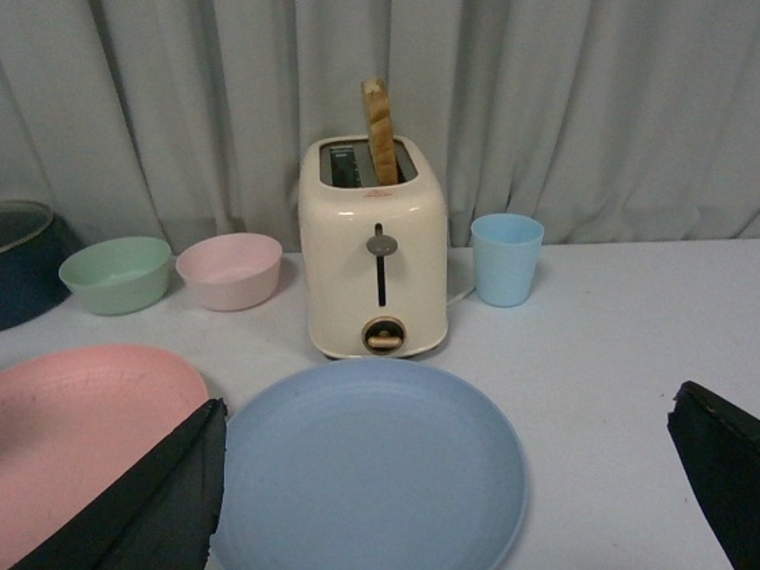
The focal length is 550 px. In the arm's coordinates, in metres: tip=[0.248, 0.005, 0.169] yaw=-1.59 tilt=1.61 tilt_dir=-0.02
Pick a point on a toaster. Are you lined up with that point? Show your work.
Toaster: at (373, 238)
Spot straight below the gripper: below the image
Offset right in the image ≈ -0.019 m
Offset up in the image ≈ 0.319 m
Image right, in the arm's axes = (cos(yaw), sin(yaw)) = (cos(-1.59), sin(-1.59)) = (-0.019, -1.000)
Image up, in the arm's axes = (-sin(yaw), cos(yaw)) = (1.000, -0.019)
Move = offset right × image right + offset up × image up = -0.019 × (-0.019, -1.000) + 0.319 × (1.000, -0.019) = (0.319, 0.013) m
Goal = tip + move = (0.248, 0.005) + (0.319, 0.013) = (0.567, 0.018) m
Distance to move = √(0.319² + 0.013²) = 0.319 m
Lined up (within 0.02 m)? 0.319 ≥ 0.02, so no
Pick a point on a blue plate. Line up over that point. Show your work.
Blue plate: at (376, 475)
Spot straight below the gripper: below the image
Offset right in the image ≈ -0.020 m
Offset up in the image ≈ 0.206 m
Image right, in the arm's axes = (cos(yaw), sin(yaw)) = (cos(-1.59), sin(-1.59)) = (-0.019, -1.000)
Image up, in the arm's axes = (-sin(yaw), cos(yaw)) = (1.000, -0.019)
Move = offset right × image right + offset up × image up = -0.020 × (-0.019, -1.000) + 0.206 × (1.000, -0.019) = (0.206, 0.016) m
Goal = tip + move = (0.248, 0.005) + (0.206, 0.016) = (0.454, 0.021) m
Distance to move = √(0.206² + 0.016²) = 0.207 m
Lined up to begin with (within 0.02 m)? 0.207 ≥ 0.02, so no
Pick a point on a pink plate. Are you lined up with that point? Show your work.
Pink plate: at (40, 436)
Spot straight below the gripper: below the image
Offset right in the image ≈ -0.291 m
Offset up in the image ≈ 0.245 m
Image right, in the arm's axes = (cos(yaw), sin(yaw)) = (cos(-1.59), sin(-1.59)) = (-0.019, -1.000)
Image up, in the arm's axes = (-sin(yaw), cos(yaw)) = (1.000, -0.019)
Move = offset right × image right + offset up × image up = -0.291 × (-0.019, -1.000) + 0.245 × (1.000, -0.019) = (0.251, 0.286) m
Goal = tip + move = (0.248, 0.005) + (0.251, 0.286) = (0.499, 0.291) m
Distance to move = √(0.251² + 0.286²) = 0.381 m
Lined up (within 0.02 m)? 0.381 ≥ 0.02, so no
